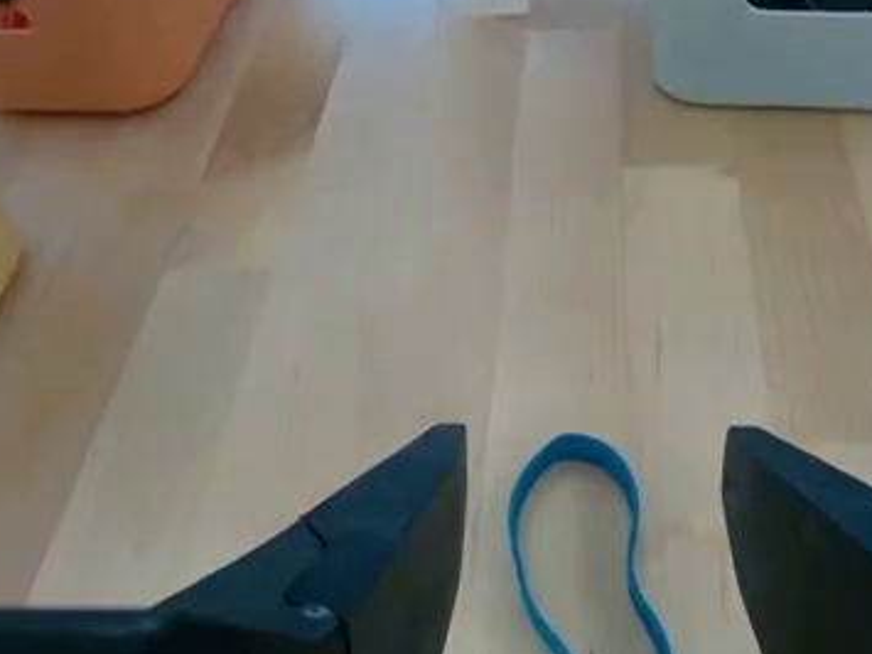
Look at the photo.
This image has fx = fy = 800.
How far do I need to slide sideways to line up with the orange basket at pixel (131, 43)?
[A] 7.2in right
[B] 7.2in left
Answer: [B]
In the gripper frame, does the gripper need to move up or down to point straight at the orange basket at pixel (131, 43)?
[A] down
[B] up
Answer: [B]
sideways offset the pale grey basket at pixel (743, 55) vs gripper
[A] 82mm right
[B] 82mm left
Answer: [A]
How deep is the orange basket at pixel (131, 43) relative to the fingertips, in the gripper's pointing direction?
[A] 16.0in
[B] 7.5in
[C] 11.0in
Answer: [C]
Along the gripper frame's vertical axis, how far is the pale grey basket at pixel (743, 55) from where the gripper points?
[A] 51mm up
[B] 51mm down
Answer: [A]
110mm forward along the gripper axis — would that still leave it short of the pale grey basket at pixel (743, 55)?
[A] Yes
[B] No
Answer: [A]
